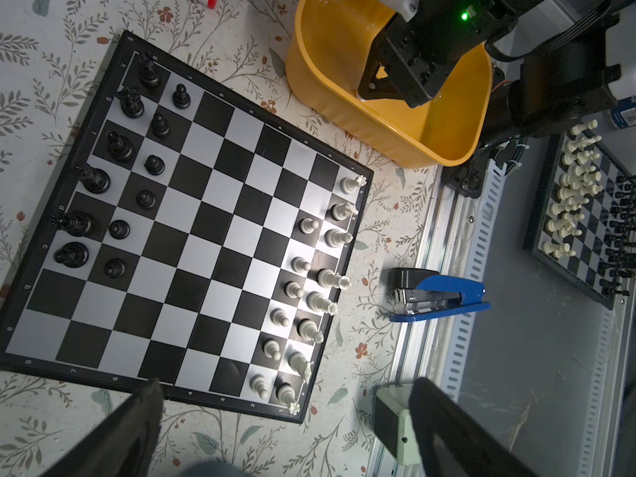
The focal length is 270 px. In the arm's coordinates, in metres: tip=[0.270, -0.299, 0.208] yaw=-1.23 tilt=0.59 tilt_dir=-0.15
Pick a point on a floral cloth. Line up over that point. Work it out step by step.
Floral cloth: pixel (4, 65)
Going straight down, the gripper lands at: (227, 305)
Gap right in the picture ≈ -0.184 m
Gap up in the picture ≈ 0.194 m
Picture right, in the arm's axes = (cos(yaw), sin(yaw)) = (cos(-1.23), sin(-1.23)) = (0.334, -0.942)
Picture up, in the arm's axes = (-sin(yaw), cos(yaw)) = (0.942, 0.334)
Move = gap right * picture right + gap up * picture up = -0.184 * (0.334, -0.942) + 0.194 * (0.942, 0.334) = (0.121, 0.238) m
Target = tip + move = (0.270, -0.299) + (0.121, 0.238) = (0.391, -0.061) m
Distance to move = sqrt(0.121^2 + 0.238^2) = 0.267 m
Already lined up (within 0.02 m)? 0.267 >= 0.02, so no
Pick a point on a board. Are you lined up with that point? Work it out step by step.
Board: pixel (177, 323)
Going straight down, the gripper lands at: (227, 305)
Gap right in the picture ≈ -0.045 m
Gap up in the picture ≈ -0.014 m
Picture right, in the arm's axes = (cos(yaw), sin(yaw)) = (cos(-1.23), sin(-1.23)) = (0.334, -0.942)
Picture up, in the arm's axes = (-sin(yaw), cos(yaw)) = (0.942, 0.334)
Move = gap right * picture right + gap up * picture up = -0.045 * (0.334, -0.942) + (-0.014) * (0.942, 0.334) = (-0.028, 0.038) m
Target = tip + move = (0.270, -0.299) + (-0.028, 0.038) = (0.242, -0.261) m
Distance to move = sqrt((-0.028)^2 + 0.038^2) = 0.047 m
Lined up (within 0.02 m)? 0.047 >= 0.02, so no
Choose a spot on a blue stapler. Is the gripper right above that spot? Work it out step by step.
Blue stapler: pixel (433, 295)
Going straight down, the gripper lands at: (227, 305)
Gap right in the picture ≈ 0.260 m
Gap up in the picture ≈ -0.003 m
Picture right, in the arm's axes = (cos(yaw), sin(yaw)) = (cos(-1.23), sin(-1.23)) = (0.334, -0.942)
Picture up, in the arm's axes = (-sin(yaw), cos(yaw)) = (0.942, 0.334)
Move = gap right * picture right + gap up * picture up = 0.260 * (0.334, -0.942) + (-0.003) * (0.942, 0.334) = (0.084, -0.246) m
Target = tip + move = (0.270, -0.299) + (0.084, -0.246) = (0.354, -0.545) m
Distance to move = sqrt(0.084^2 + (-0.246)^2) = 0.260 m
Lined up (within 0.02 m)? 0.260 >= 0.02, so no
